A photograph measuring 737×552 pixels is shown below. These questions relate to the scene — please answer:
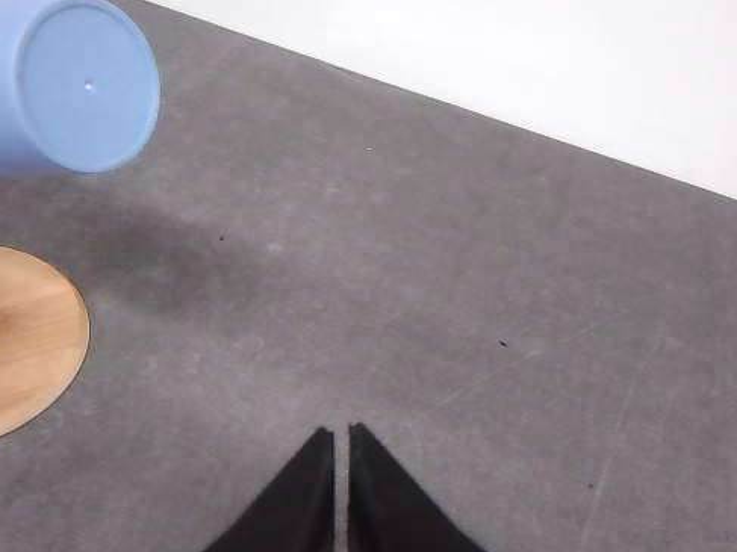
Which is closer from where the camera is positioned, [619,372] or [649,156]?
[619,372]

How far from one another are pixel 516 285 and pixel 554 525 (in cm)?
19.7

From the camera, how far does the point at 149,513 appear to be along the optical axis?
1.210 ft

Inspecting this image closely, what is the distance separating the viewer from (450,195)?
2.011 feet

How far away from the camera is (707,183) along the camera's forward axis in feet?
2.266

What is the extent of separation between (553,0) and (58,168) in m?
0.517

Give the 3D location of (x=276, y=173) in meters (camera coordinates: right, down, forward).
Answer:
(-0.079, -0.088, 0.586)

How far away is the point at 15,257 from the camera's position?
0.452 m

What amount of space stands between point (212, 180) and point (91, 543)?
30.5 cm

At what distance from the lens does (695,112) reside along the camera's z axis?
64.6 cm

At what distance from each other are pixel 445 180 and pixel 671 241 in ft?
0.687

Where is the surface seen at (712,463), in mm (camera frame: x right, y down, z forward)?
(231, 127, 472)

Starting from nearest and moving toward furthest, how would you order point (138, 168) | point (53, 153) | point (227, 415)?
point (53, 153)
point (227, 415)
point (138, 168)

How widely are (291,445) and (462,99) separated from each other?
43.2 cm

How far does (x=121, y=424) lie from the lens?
0.401 metres

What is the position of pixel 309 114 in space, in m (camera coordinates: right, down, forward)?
(-0.056, -0.155, 0.654)

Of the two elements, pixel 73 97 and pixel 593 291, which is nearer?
pixel 73 97

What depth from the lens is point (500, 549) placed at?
0.398 metres

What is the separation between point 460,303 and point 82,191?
11.97 inches

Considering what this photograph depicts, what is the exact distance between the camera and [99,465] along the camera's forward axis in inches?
15.00

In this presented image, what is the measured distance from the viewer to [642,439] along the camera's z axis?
474mm

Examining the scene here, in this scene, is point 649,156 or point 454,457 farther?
point 649,156

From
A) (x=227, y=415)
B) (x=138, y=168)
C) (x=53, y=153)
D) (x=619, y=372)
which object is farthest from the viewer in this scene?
(x=138, y=168)
